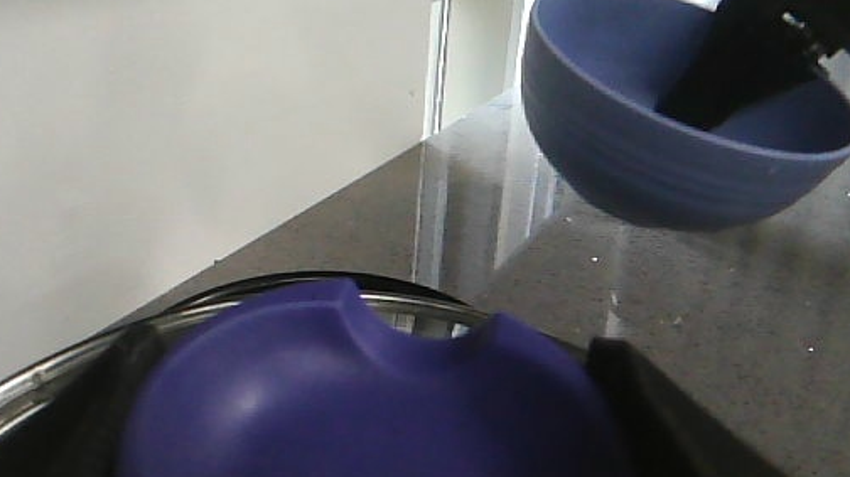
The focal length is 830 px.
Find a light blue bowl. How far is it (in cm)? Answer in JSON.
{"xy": [609, 46], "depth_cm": 41.5}
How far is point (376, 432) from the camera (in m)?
0.096
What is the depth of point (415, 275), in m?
0.654
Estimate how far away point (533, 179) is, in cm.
84.2
